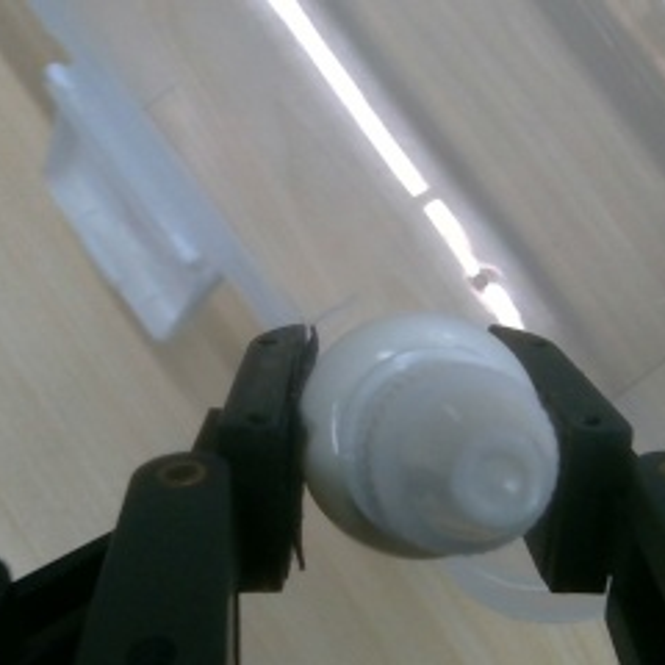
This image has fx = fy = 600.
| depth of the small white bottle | 70 millimeters |
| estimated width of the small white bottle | 31 millimeters |
